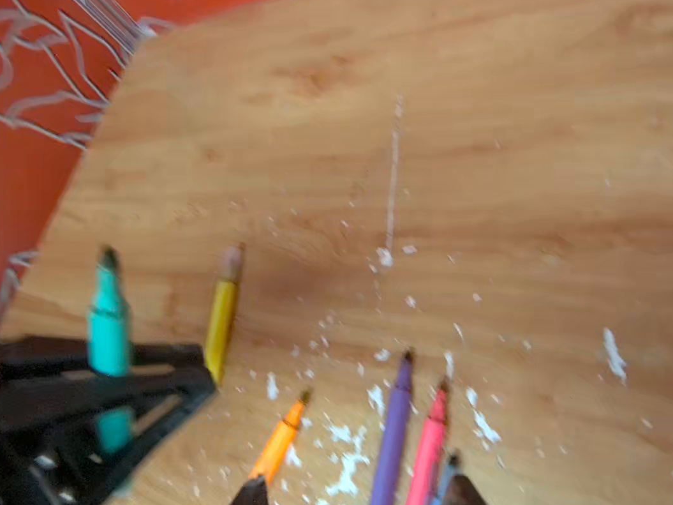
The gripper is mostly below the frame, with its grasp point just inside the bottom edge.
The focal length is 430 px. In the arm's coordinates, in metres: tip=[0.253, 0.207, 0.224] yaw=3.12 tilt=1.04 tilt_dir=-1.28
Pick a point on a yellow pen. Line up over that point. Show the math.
Yellow pen: at (222, 321)
Going straight down, the gripper lands at: (511, 498)
Gap right in the image ≈ -0.237 m
Gap up in the image ≈ 0.139 m
Image right, in the arm's axes = (cos(yaw), sin(yaw)) = (cos(3.12), sin(3.12)) = (-1.000, 0.022)
Image up, in the arm's axes = (-sin(yaw), cos(yaw)) = (-0.022, -1.000)
Move = gap right · image right + gap up · image up = -0.237 · (-1.000, 0.022) + 0.139 · (-0.022, -1.000) = (0.234, -0.144) m
Target = tip + move = (0.253, 0.207) + (0.234, -0.144) = (0.487, 0.063) m
Distance to move = √(0.234² + (-0.144)²) = 0.275 m
Lined up before moving (within 0.02 m)? 0.275 ≥ 0.02, so no
